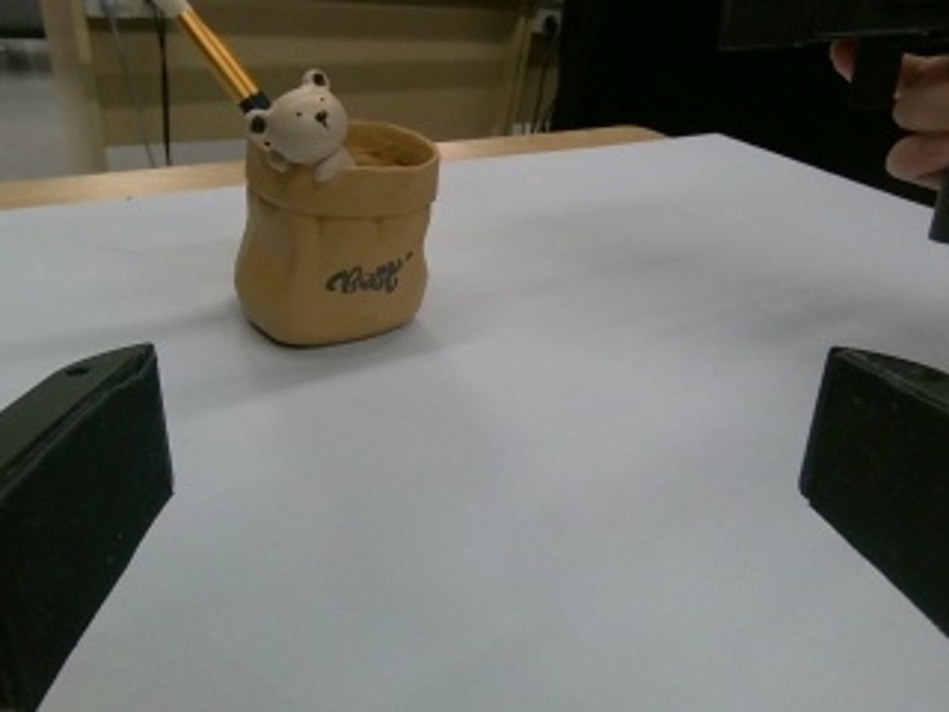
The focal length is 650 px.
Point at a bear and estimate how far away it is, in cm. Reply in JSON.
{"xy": [298, 126], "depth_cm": 21.6}
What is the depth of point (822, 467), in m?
0.085
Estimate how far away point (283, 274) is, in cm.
25.2
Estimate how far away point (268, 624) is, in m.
0.168
